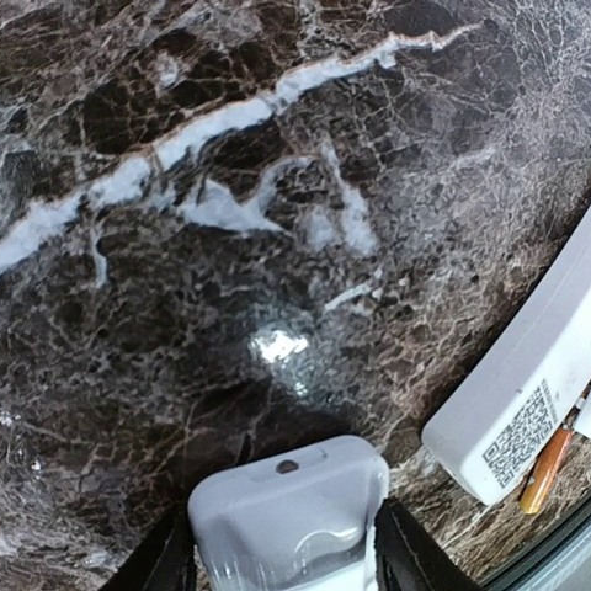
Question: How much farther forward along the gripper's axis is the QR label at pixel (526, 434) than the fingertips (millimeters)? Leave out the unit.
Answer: 16

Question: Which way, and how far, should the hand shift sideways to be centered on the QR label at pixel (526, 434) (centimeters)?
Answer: right: 7.0

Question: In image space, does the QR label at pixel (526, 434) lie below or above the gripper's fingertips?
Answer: above

